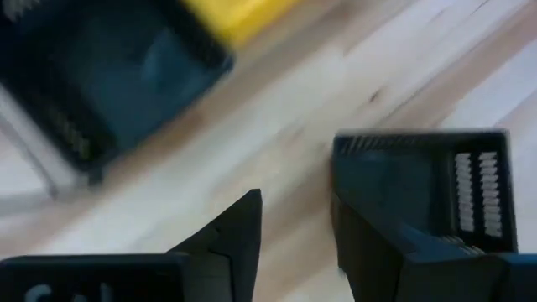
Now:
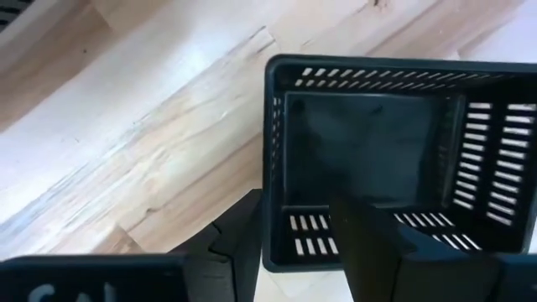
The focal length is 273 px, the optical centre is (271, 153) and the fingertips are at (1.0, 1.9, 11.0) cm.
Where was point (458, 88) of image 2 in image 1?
[446, 146]
